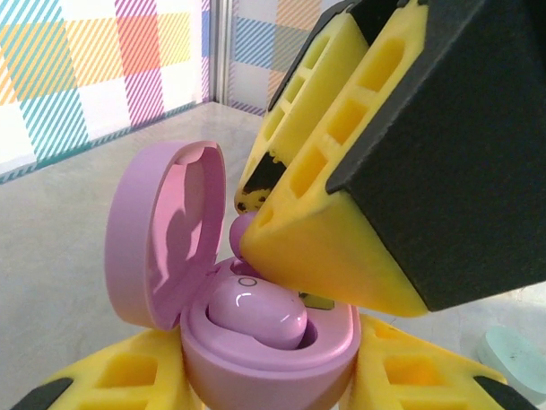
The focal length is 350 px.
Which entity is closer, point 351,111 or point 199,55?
point 351,111

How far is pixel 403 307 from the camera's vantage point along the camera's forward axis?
68 millimetres

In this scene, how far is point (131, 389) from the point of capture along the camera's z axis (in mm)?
57

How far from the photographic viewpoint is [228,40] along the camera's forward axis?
74.6 cm

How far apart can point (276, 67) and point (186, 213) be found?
71.0 cm

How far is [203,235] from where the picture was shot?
0.105 meters

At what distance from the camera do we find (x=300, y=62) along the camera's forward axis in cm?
10.8

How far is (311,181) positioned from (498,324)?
355mm

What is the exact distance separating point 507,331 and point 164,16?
66.7cm

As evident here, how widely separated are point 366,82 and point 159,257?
58 millimetres

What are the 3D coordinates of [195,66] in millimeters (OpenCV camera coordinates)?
(-162, -290, 736)

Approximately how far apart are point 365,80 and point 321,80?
1.13 inches

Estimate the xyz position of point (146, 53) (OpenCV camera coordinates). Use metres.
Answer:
(-0.219, -0.263, 0.605)

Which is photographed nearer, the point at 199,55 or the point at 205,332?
the point at 205,332

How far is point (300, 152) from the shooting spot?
0.077 m

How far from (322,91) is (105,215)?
37.2cm

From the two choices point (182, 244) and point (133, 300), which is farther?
point (182, 244)

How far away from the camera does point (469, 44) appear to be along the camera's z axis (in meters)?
0.045

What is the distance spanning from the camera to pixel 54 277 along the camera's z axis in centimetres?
31.8

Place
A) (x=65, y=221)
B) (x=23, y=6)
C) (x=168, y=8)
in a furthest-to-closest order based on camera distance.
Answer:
1. (x=168, y=8)
2. (x=23, y=6)
3. (x=65, y=221)

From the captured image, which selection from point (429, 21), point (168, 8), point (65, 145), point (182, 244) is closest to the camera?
point (429, 21)

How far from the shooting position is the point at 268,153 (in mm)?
99

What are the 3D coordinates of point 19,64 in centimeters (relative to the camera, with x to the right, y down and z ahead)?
(-31.5, -17.5, 43.0)
